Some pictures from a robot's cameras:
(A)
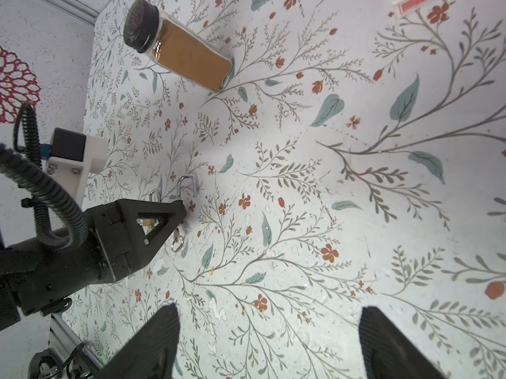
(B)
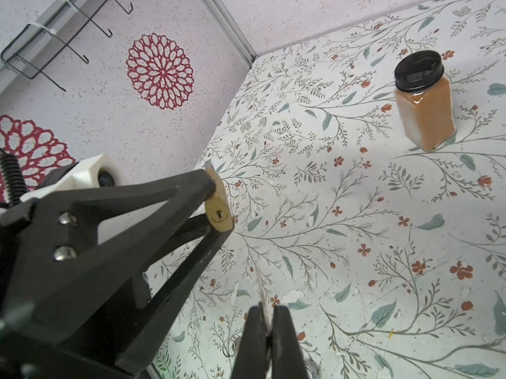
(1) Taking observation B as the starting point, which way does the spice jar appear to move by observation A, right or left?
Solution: left
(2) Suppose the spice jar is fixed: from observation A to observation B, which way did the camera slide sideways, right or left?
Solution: left
